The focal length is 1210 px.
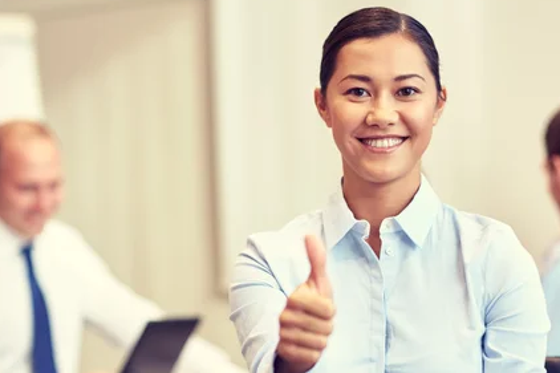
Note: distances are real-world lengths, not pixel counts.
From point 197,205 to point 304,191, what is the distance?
84 centimetres

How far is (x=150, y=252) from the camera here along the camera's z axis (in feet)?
18.1

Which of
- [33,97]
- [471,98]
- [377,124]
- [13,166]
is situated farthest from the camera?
[33,97]

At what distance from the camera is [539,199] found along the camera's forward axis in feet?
12.9

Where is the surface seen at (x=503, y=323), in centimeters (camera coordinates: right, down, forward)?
(24, 15, 131)

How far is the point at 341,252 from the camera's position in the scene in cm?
137

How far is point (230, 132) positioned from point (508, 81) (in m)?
1.46

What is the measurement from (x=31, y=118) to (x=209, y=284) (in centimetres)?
105

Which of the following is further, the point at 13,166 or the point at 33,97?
the point at 33,97

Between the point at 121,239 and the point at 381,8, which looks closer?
the point at 381,8

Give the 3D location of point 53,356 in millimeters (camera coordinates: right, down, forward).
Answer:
(-585, 439, 3147)

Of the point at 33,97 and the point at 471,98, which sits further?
the point at 33,97

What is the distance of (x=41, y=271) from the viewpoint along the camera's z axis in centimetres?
344

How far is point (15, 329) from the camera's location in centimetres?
322

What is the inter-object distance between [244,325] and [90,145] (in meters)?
4.48

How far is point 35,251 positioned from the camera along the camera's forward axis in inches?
135

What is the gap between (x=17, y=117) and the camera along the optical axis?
16.0 ft

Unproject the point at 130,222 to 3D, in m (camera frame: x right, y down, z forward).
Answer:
(-0.68, 0.16, 5.58)

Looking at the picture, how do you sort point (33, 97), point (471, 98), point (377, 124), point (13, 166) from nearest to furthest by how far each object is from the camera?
point (377, 124) → point (13, 166) → point (471, 98) → point (33, 97)

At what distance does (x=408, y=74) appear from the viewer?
4.16 feet

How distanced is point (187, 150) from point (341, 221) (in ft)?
13.1

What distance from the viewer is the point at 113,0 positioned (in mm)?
5600

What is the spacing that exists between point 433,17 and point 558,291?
55.4 inches
